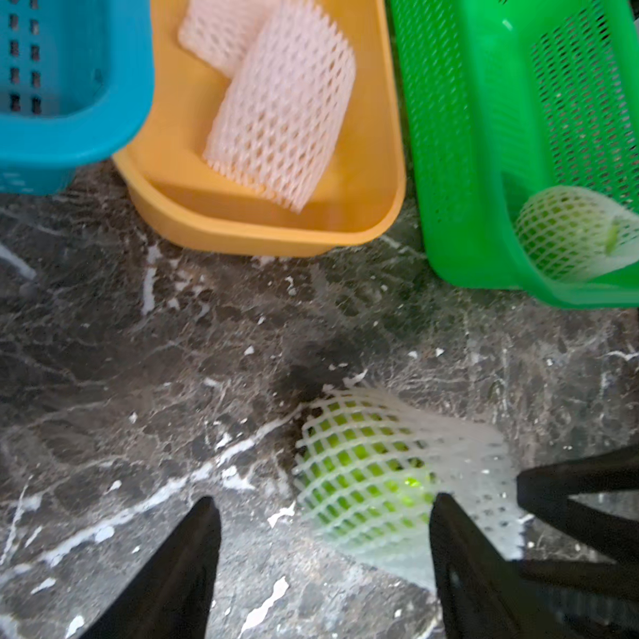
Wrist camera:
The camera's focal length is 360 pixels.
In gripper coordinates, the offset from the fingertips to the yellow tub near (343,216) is 1.6 centimetres to the right, 2.8 centimetres up and 19.7 centimetres forward.
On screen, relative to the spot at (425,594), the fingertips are higher.
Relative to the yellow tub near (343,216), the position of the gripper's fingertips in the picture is lower.
